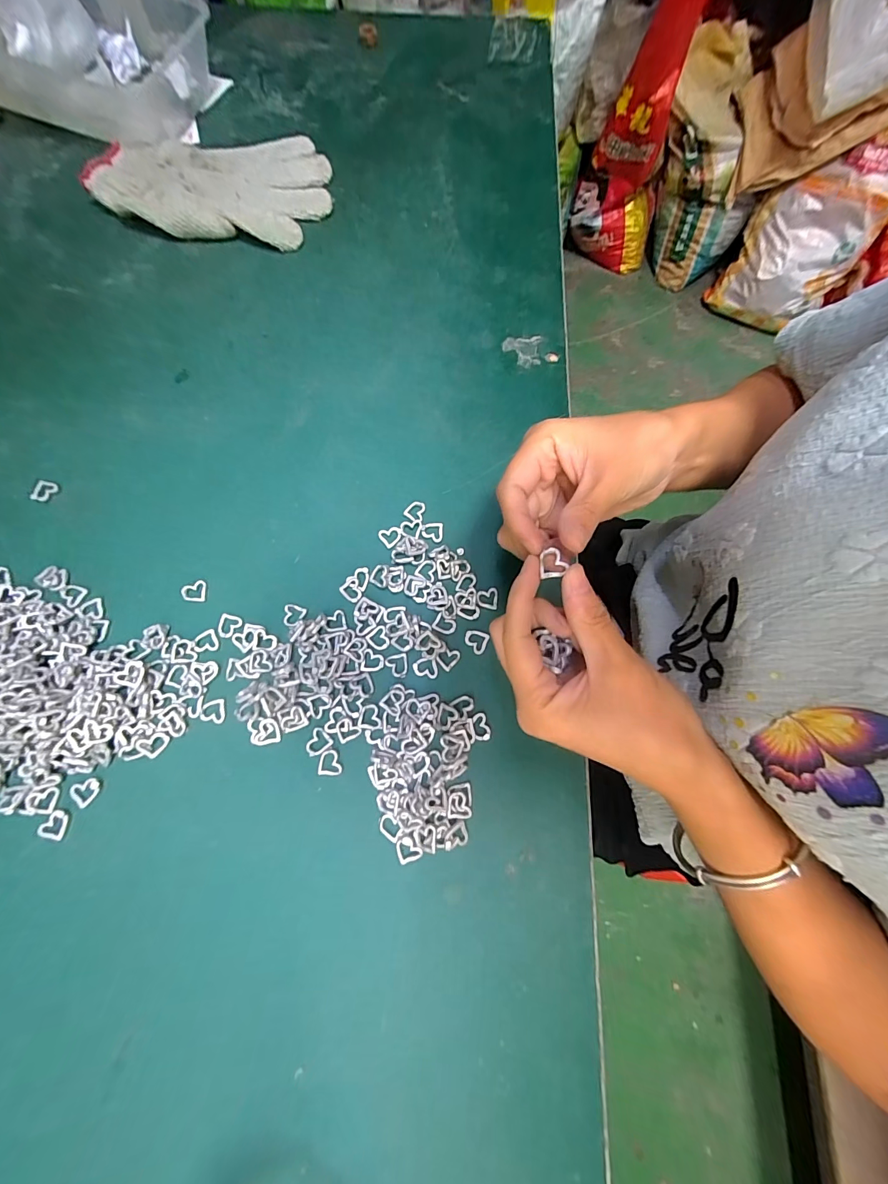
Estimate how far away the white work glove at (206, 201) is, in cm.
35.9
